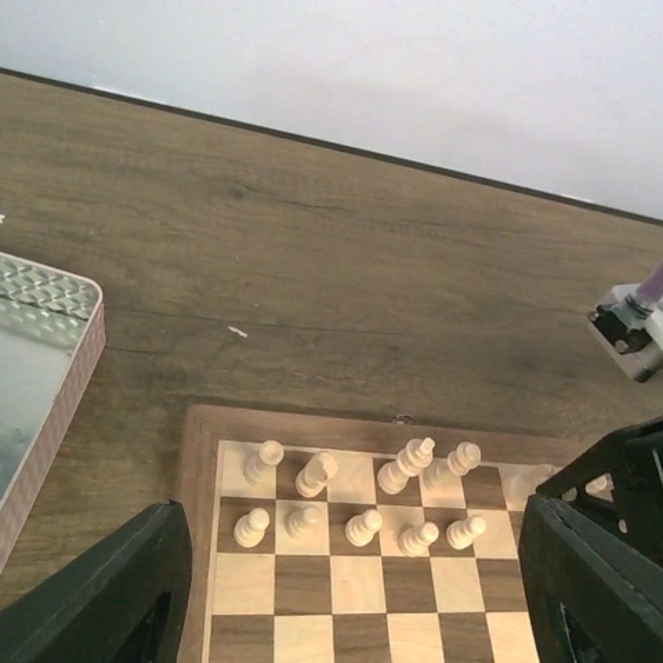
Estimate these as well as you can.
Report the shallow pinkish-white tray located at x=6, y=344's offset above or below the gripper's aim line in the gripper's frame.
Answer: down: 2.7 inches
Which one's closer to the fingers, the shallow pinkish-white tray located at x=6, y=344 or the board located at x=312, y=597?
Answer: board
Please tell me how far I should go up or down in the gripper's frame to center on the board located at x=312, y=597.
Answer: down: 6.7 inches
